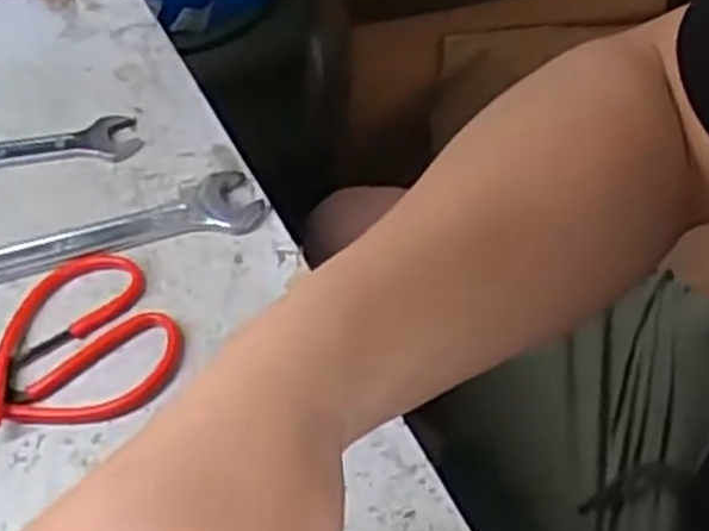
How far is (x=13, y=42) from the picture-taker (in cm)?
57.9

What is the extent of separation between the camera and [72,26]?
584mm

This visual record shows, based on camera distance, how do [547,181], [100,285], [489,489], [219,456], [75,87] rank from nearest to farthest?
[219,456] < [547,181] < [100,285] < [75,87] < [489,489]

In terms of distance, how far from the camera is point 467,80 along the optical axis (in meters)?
1.026

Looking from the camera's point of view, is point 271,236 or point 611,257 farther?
point 271,236

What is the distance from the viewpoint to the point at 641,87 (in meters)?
0.336

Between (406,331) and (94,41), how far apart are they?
0.402m

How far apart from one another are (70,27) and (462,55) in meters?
0.523

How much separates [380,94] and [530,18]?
0.625 ft

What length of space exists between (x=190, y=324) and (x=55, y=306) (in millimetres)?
69

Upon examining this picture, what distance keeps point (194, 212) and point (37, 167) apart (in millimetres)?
97

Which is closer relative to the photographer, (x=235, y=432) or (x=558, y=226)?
(x=235, y=432)

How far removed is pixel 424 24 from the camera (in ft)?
3.204

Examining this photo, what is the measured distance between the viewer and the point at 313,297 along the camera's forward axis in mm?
247

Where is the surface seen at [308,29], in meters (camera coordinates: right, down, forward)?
(-0.068, -0.344, 1.320)

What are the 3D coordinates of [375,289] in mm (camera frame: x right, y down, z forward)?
(6, 7, 257)

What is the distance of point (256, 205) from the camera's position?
0.499 meters

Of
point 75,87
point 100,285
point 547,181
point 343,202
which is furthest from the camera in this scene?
point 343,202

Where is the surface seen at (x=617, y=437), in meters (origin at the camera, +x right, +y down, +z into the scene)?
(0.144, 0.094, 0.502)

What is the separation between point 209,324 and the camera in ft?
1.517

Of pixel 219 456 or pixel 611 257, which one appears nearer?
pixel 219 456

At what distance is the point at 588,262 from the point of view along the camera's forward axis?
337 mm
